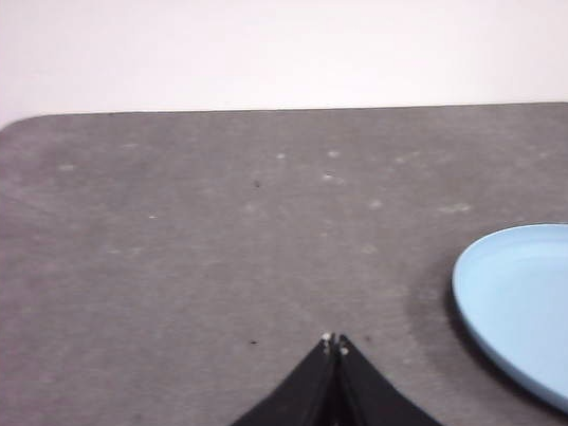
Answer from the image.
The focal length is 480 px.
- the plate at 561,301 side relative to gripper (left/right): right
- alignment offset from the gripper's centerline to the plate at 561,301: right by 15.9 cm and down by 7.8 cm
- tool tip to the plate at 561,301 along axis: 19.1 cm
